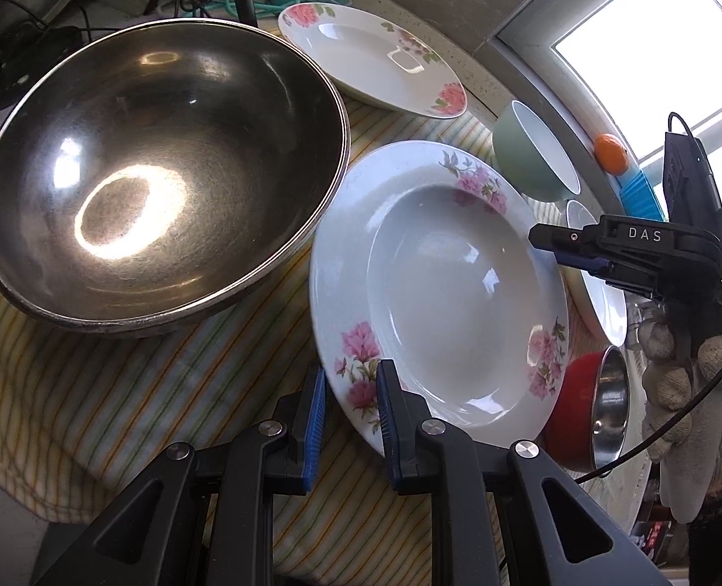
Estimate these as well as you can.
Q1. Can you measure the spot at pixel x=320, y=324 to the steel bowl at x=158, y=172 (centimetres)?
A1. ~10.9 cm

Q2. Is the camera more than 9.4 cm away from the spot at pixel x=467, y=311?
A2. yes

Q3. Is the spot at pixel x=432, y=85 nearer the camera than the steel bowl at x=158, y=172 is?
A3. no

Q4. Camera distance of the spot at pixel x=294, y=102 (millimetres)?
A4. ~115 mm

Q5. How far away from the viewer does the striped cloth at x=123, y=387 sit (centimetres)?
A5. ~10.5 cm

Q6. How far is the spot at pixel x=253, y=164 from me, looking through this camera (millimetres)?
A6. ~128 mm

